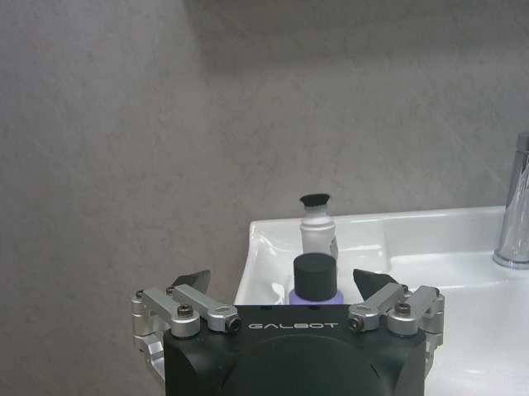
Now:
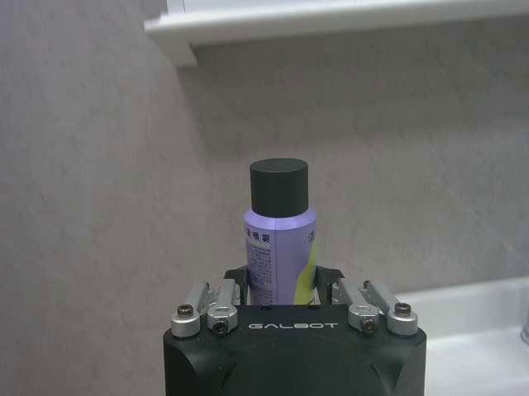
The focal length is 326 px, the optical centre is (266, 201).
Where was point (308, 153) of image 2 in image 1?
[299, 73]
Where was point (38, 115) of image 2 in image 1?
[62, 31]
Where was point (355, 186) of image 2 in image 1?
[342, 106]
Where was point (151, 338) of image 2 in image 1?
[156, 238]
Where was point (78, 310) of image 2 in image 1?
[95, 209]
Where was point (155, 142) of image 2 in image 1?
[161, 58]
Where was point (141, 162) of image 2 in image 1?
[149, 77]
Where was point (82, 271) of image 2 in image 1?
[99, 174]
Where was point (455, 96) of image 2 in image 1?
[447, 18]
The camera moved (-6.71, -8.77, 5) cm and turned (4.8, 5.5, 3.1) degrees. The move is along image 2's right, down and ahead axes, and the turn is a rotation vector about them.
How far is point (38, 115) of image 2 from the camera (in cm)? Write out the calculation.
In image 1: (62, 31)
Lens distortion: small
Without the rotation = (62, 31) rotated by (-4.8, -5.5, -3.1) degrees = (16, 66)
Parallax in y = 66 - 115 = -49 px
Pixels from centre = 66 - 201 = -135 px
Depth = (focal length * move down - pixels from centre * move ahead) / parallax = (326 * (-8.77) - (-135) * 5) / (-49) = (-2859.02 - (-675)) / (-49) = -2184.02 / (-49) = 44.6 cm
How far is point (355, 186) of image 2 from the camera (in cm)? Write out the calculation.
In image 1: (342, 106)
Lens distortion: small
Without the rotation = (342, 106) rotated by (-4.8, -5.5, -3.1) degrees = (304, 133)
Parallax in y = 133 - 186 = -53 px
Pixels from centre = 133 - 201 = -68 px
Depth = (focal length * move down - pixels from centre * move ahead) / parallax = (326 * (-8.77) - (-68) * 5) / (-53) = (-2859.02 - (-340)) / (-53) = -2519.02 / (-53) = 47.5 cm
